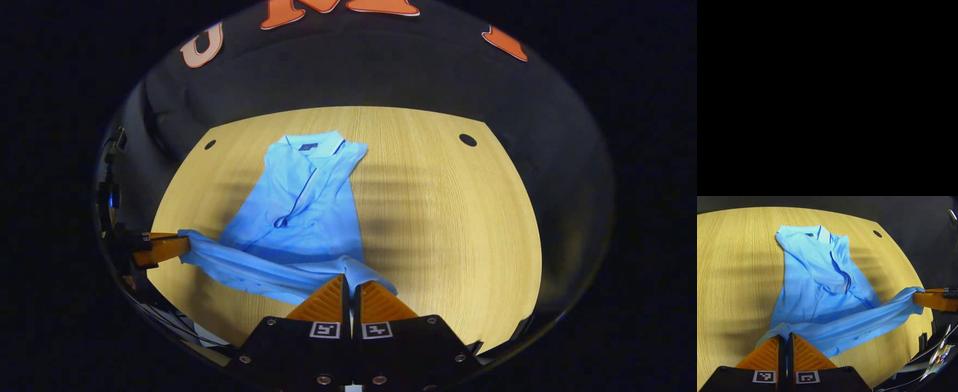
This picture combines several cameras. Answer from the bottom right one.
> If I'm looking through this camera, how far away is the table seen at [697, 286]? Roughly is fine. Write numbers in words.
Seven inches
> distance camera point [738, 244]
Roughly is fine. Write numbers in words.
Nine inches
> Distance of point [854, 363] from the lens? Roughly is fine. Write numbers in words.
Ten inches
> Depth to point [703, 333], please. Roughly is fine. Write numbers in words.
Six inches
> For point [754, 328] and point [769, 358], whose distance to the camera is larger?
Point [754, 328]
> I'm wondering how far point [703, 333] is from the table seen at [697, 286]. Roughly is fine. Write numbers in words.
Five inches
